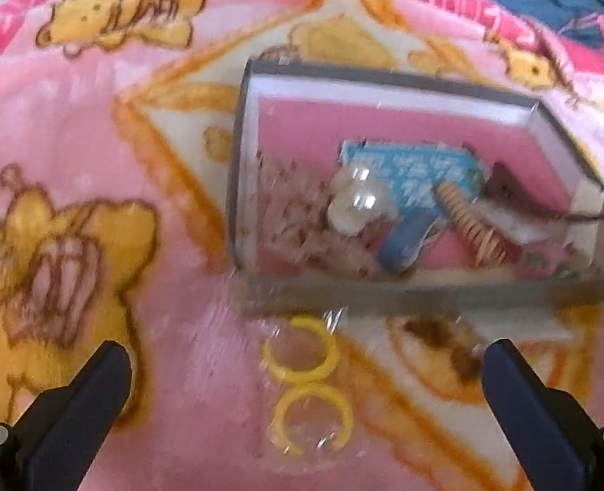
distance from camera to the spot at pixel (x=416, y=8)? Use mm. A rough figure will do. about 509 mm
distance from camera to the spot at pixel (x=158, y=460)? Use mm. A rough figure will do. about 172 mm
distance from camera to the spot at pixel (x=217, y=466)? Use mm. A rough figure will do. about 178 mm
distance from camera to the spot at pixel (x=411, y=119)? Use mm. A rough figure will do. about 377 mm
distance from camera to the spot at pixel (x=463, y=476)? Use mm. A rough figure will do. about 187 mm
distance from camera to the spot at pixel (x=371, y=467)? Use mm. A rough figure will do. about 188 mm
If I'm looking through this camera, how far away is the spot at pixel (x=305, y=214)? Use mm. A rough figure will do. about 247 mm
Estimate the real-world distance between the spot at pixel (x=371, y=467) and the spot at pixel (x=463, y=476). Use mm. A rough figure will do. about 50 mm
